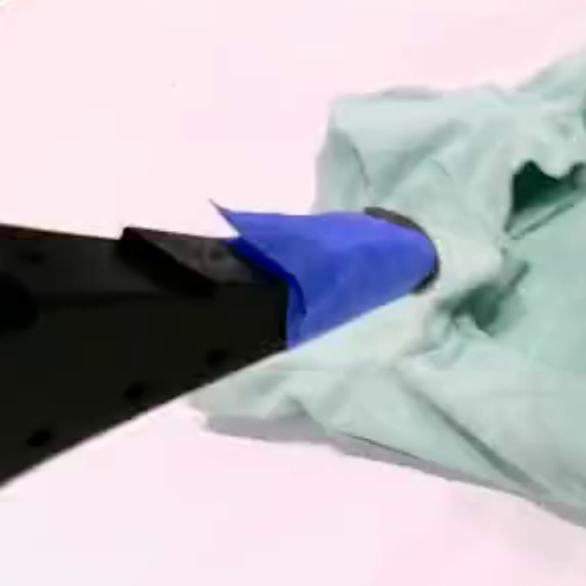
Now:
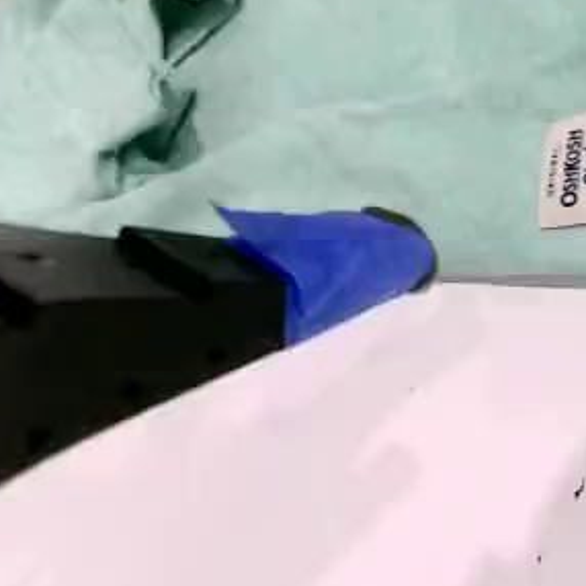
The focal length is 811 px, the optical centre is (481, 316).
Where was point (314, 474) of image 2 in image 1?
out of view
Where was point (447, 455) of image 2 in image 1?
out of view
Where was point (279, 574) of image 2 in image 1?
out of view
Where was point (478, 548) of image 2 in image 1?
out of view
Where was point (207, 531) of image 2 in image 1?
out of view
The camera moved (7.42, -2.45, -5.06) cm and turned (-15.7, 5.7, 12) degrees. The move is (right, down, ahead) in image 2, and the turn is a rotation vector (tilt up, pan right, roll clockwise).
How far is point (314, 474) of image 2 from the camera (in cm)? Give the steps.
Match in image 1: out of view, so can't triangulate
Depth by eye ≈ 20.9 cm
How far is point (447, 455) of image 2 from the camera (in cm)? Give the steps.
Match in image 1: out of view, so can't triangulate
Depth by eye ≈ 18.3 cm
